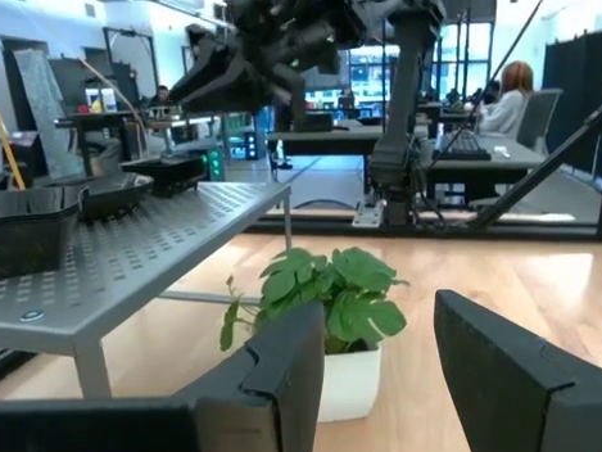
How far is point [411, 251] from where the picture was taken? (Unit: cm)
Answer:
67.2
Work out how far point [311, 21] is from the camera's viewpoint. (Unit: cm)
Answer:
47.5
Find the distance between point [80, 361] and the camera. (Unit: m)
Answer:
0.196
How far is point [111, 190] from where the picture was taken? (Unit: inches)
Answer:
14.4
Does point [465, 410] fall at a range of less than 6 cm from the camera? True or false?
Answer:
false
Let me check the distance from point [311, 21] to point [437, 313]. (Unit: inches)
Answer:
17.9
